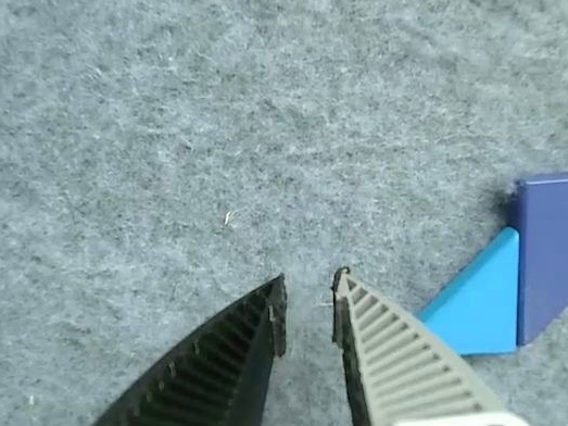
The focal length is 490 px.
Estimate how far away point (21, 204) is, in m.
0.138
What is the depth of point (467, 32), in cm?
12.7
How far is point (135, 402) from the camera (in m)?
0.085
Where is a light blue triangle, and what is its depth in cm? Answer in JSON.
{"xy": [475, 309], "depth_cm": 13.2}
